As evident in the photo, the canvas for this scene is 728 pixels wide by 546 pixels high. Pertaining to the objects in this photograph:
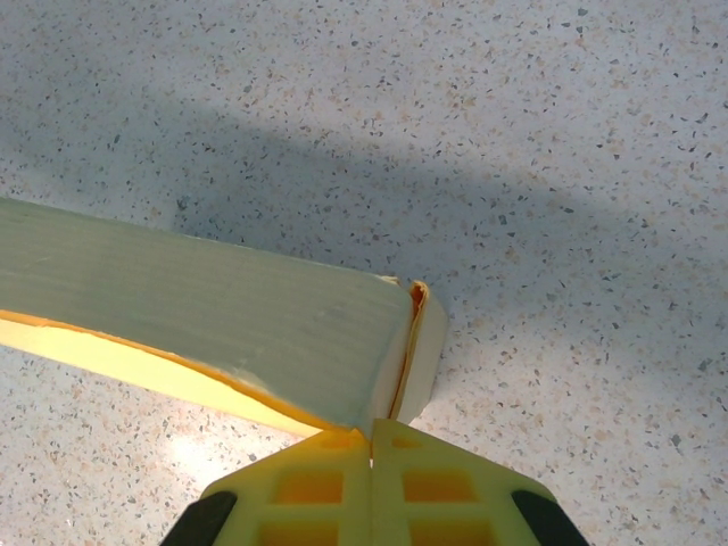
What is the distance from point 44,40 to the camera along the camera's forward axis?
284 millimetres

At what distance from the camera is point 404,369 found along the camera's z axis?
115 millimetres

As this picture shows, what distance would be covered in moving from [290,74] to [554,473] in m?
0.230

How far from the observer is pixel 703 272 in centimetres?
18.0

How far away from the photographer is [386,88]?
8.82 inches

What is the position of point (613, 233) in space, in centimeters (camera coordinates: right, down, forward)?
(10.6, -1.9, 19.0)

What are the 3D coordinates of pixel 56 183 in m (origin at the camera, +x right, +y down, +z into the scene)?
(-0.186, -0.057, 0.265)

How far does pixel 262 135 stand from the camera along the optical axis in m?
0.237

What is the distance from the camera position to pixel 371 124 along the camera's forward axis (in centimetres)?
22.3

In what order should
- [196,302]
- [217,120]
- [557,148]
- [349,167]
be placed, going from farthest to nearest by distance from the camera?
[217,120], [349,167], [557,148], [196,302]

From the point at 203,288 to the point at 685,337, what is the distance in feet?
0.604

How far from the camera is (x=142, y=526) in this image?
0.220m

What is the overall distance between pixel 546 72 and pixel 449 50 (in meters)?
0.048

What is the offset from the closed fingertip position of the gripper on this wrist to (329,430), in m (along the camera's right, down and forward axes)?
(-0.008, -0.006, -0.009)

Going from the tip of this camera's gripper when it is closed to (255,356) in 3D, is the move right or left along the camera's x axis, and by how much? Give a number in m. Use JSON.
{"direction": "left", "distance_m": 0.024}

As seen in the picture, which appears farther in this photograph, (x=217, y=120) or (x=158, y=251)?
(x=217, y=120)

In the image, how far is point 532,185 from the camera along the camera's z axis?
20.0 centimetres

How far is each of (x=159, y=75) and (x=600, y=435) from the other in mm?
294

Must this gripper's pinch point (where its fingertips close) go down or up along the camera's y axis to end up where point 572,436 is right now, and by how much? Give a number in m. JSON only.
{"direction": "down", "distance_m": 0.031}

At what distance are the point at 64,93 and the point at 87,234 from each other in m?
0.218

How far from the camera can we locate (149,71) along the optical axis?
0.261 meters

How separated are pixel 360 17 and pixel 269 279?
189 millimetres

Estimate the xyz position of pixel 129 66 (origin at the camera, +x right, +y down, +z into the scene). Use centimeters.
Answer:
(-14.2, -12.7, 26.5)

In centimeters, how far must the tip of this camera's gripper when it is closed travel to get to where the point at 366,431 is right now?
1.0

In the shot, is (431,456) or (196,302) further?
(196,302)

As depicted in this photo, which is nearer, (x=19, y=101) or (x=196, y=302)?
(x=196, y=302)

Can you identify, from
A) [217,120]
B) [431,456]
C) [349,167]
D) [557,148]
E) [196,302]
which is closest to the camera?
[431,456]
